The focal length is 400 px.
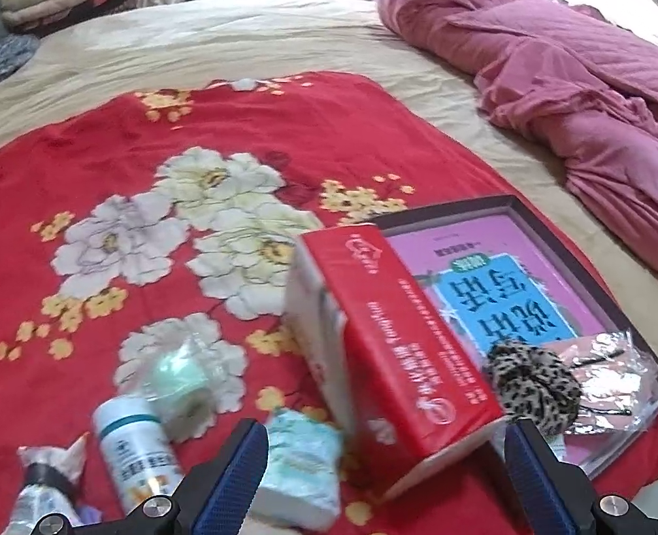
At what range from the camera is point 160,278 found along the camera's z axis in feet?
1.16

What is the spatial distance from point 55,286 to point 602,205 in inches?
27.53

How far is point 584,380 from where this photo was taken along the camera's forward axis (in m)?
0.28

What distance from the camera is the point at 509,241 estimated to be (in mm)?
435

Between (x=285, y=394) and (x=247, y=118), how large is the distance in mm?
442

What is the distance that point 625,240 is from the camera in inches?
18.54

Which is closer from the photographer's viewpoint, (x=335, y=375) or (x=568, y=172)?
(x=335, y=375)

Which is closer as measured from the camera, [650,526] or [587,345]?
[650,526]

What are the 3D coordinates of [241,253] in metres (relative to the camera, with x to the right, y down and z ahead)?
(-0.084, -0.015, 0.383)

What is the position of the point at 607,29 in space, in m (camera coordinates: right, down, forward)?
(0.669, -0.653, 0.722)

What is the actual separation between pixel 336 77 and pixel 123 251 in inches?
20.36

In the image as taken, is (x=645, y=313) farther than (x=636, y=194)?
No

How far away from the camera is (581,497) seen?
0.07 metres

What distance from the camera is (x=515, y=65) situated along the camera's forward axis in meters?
0.66

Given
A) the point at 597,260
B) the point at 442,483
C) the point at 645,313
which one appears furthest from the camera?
the point at 597,260

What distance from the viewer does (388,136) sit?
581mm

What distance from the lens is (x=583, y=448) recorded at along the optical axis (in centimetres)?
26.2

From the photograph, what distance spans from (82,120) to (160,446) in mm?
537

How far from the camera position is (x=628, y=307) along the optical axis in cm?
39.3

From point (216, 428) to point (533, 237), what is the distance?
15.65 inches

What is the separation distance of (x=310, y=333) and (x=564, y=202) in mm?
464

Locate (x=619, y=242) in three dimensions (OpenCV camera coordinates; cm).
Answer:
(42.0, -4.9, 48.0)

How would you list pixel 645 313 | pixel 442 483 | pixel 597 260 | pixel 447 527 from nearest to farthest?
pixel 447 527
pixel 442 483
pixel 645 313
pixel 597 260
